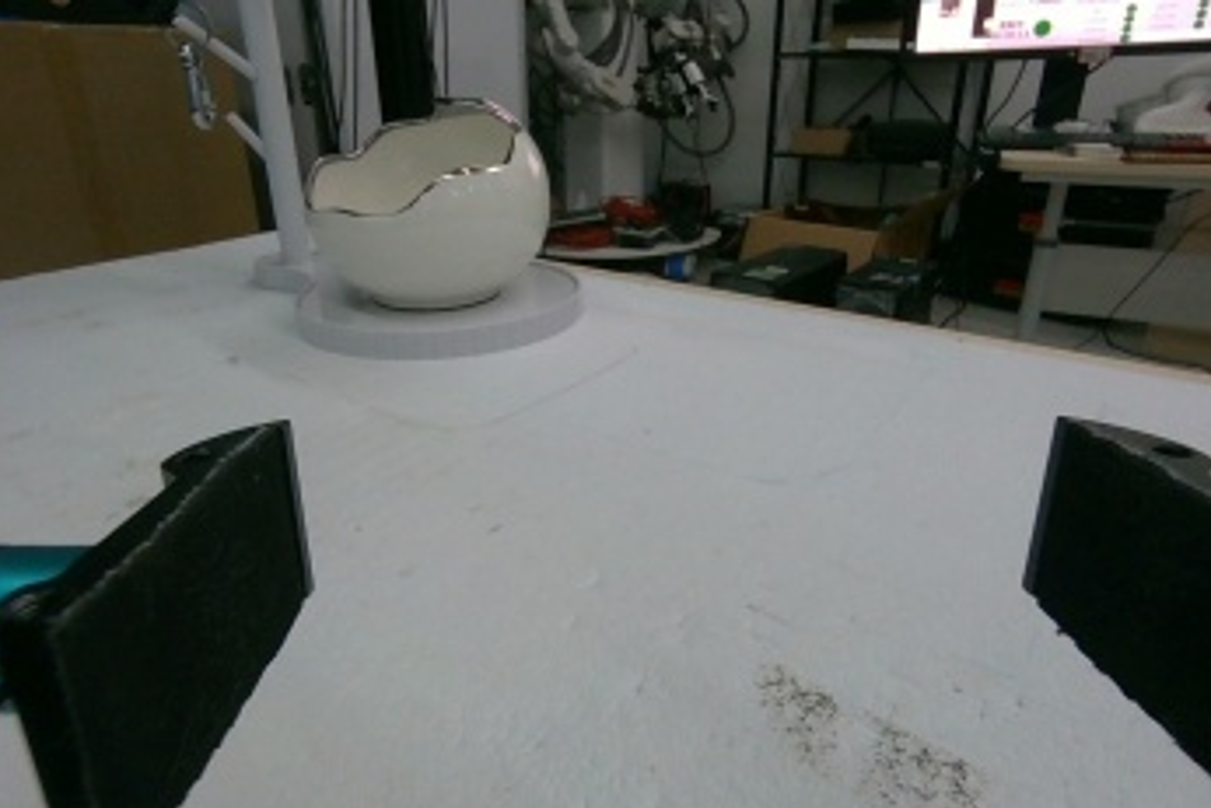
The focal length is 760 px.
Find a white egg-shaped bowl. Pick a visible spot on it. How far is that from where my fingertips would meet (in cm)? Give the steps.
Where the fingertips would meet: pixel (643, 463), depth: about 11.2 cm
White egg-shaped bowl: pixel (428, 204), depth: about 37.0 cm
Ahead = object depth - fingertip depth = 37.0 - 11.2 = 25.8 cm
Right of the fingertips: about -8.4 cm
Down from the fingertips: about -11.1 cm
Total distance = sqrt(ahead^2 + right^2 + down^2) = sqrt(25.8^2 + (-8.4)^2 + (-11.1)^2) = 29.3 cm
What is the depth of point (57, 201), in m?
1.68
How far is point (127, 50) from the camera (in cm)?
167.1
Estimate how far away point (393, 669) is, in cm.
18.8
